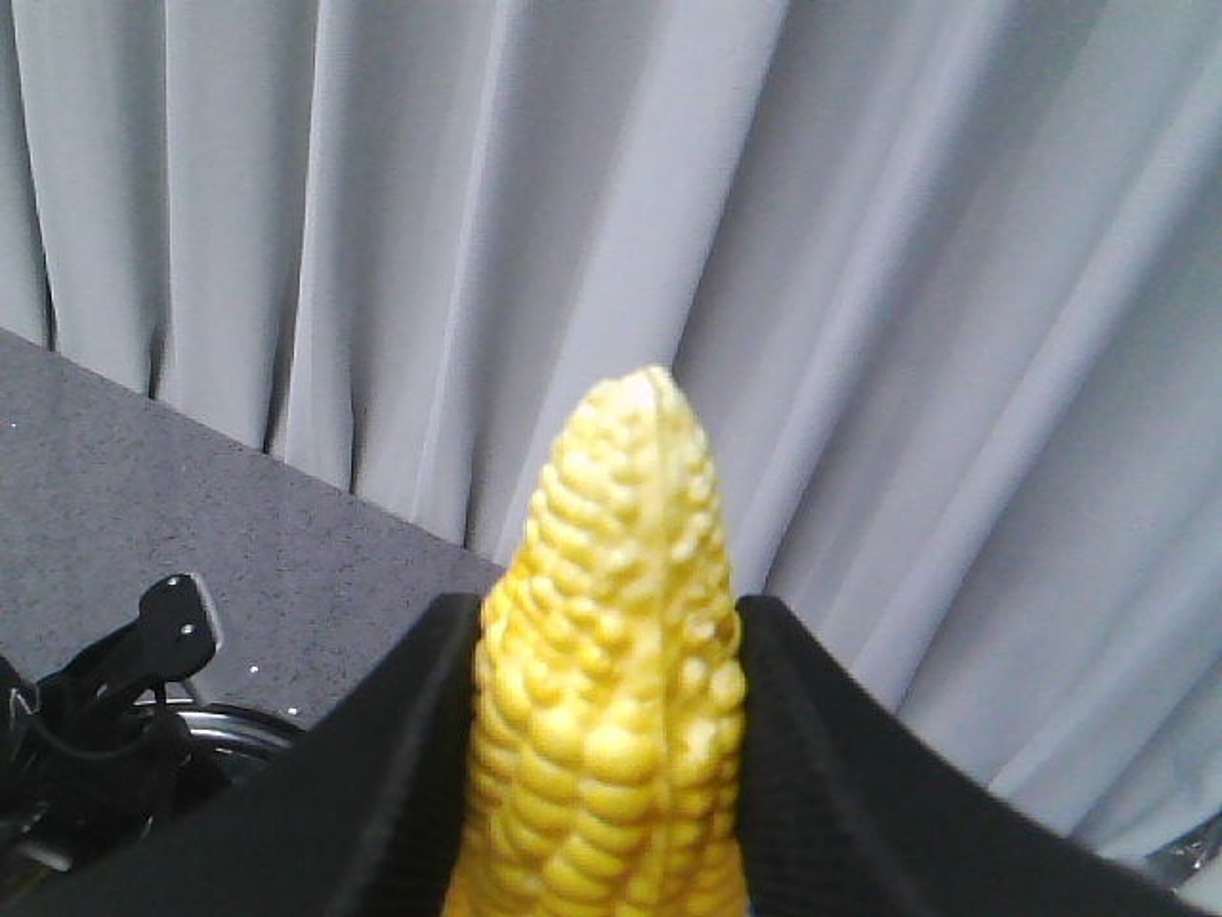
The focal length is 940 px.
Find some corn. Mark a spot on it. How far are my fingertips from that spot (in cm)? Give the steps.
Where the fingertips would meet: pixel (613, 665), depth ≈ 12.0 cm
Corn: pixel (608, 677), depth ≈ 9.9 cm
Ahead = object depth − fingertip depth = 9.9 − 12.0 = -2.1 cm
Right of the fingertips ≈ -0.1 cm
Down from the fingertips ≈ -0.4 cm
Straight-line distance = √(ahead² + right² + down²) = √((-2.1)² + (-0.1)² + (-0.4)²) = 2.1 cm
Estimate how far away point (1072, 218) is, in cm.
54.3
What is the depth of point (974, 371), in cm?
60.8
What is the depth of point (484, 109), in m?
0.603
